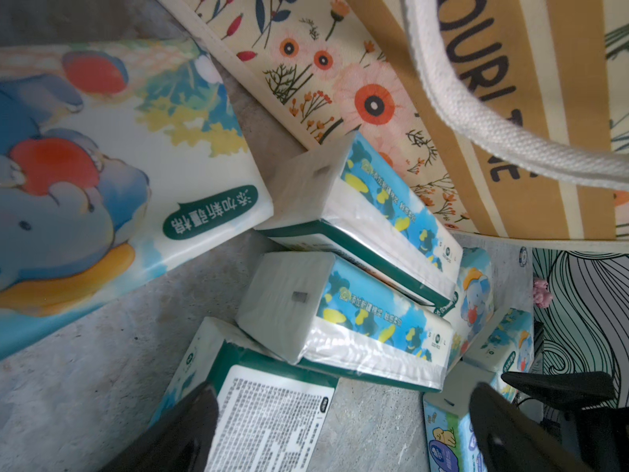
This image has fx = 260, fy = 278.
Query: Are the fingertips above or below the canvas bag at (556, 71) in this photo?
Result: below
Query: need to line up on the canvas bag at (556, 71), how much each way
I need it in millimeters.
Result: 109mm right, 99mm up
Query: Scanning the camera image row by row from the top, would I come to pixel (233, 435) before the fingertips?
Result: no
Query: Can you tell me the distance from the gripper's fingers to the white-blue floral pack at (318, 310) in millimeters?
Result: 43mm
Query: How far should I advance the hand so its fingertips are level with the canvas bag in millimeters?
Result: 95mm
